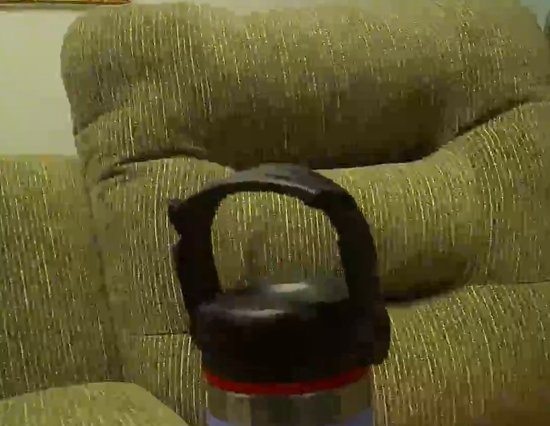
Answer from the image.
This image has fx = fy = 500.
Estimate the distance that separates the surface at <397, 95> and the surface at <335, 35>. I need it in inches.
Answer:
roughly 4.6 inches
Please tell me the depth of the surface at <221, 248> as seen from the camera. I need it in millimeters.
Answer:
It's about 614 millimeters away.
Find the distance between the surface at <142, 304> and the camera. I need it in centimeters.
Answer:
I'd say 60.8 centimeters.
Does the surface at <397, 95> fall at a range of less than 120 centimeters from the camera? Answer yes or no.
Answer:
Yes.
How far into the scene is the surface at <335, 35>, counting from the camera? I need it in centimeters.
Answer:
Estimated at 70.7 centimeters.
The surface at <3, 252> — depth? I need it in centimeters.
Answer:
About 63.2 centimeters from the camera.
